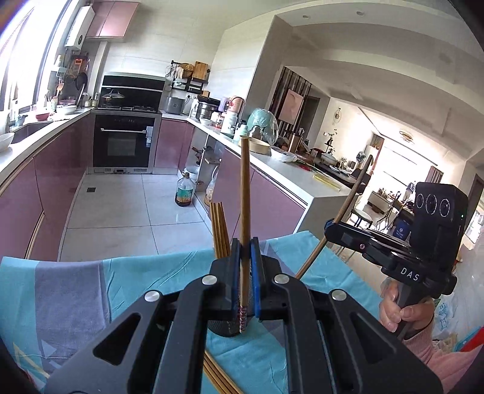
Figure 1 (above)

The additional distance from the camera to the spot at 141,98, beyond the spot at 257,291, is 183 cm.
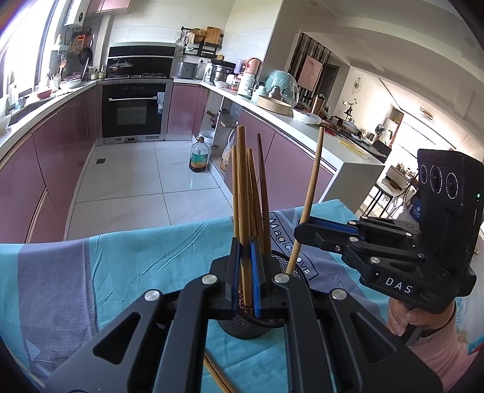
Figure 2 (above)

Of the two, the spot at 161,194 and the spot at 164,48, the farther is the spot at 164,48.
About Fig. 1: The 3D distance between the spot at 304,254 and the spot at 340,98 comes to 467 cm.
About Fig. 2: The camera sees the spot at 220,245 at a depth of 30 cm.
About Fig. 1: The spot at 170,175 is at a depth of 234 cm.
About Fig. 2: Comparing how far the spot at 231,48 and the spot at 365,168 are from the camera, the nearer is the spot at 365,168.
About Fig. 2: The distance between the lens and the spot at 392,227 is 14 cm.
